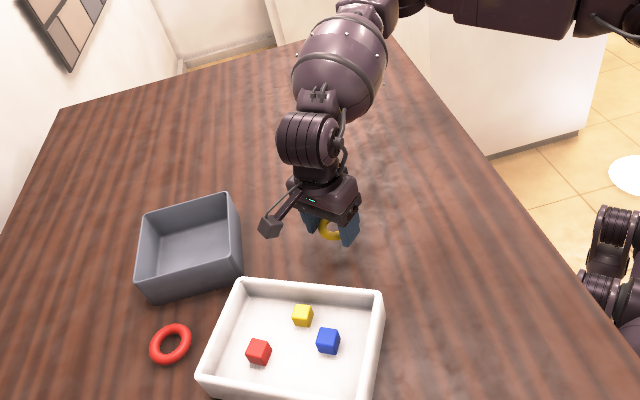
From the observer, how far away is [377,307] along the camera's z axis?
0.582 metres

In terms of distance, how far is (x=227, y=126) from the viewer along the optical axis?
1082 millimetres

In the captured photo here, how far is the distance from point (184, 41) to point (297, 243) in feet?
10.151

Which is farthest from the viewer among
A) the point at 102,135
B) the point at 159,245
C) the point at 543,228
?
the point at 543,228

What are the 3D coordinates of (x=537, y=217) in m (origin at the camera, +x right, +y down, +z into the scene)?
(0.884, 0.071, 1.816)

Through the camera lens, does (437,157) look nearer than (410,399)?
No

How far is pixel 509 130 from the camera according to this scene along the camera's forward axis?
77.91 inches

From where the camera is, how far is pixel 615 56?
8.138ft

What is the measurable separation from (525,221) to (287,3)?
230.5 cm

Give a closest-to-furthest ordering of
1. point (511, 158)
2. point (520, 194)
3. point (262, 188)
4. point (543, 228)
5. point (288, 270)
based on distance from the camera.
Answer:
point (288, 270), point (262, 188), point (543, 228), point (520, 194), point (511, 158)

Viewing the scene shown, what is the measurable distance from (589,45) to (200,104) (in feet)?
5.042

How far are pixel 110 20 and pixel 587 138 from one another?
2.399 metres

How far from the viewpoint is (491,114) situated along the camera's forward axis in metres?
1.901

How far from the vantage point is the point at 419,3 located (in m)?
0.720

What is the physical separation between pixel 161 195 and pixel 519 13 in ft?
2.414

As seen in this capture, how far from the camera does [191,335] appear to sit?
2.234ft

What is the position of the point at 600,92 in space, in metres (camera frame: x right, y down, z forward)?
(1.437, -0.551, 2.289)

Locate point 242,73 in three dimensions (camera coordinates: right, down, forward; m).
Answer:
(-0.219, -0.358, 1.265)

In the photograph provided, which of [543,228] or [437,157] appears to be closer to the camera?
[437,157]

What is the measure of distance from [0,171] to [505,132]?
1.860m

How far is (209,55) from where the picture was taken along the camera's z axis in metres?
3.460

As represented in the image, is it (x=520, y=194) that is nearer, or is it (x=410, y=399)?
(x=410, y=399)

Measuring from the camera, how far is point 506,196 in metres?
0.749
